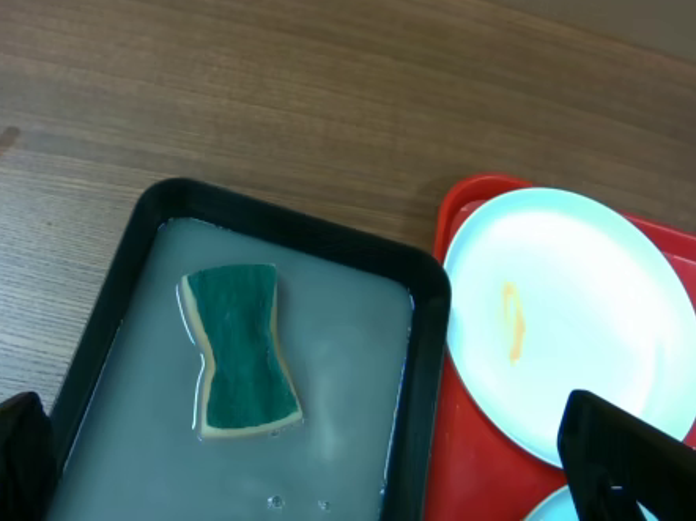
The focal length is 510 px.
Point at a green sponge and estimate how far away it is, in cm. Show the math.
Pixel: (248, 403)
Edges: (228, 267), (252, 434)
Span in pixels = sqrt((252 - 228)^2 + (434 - 267)^2) = 169 px
True span ≈ 9.1 cm
Distance = focal length * true span / span in pixels = 510 * 9.1 / 169 = 27.5 cm
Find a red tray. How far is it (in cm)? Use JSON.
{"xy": [488, 480], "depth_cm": 30.1}
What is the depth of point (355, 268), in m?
0.332
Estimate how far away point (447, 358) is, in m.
0.323
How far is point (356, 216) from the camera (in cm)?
35.3
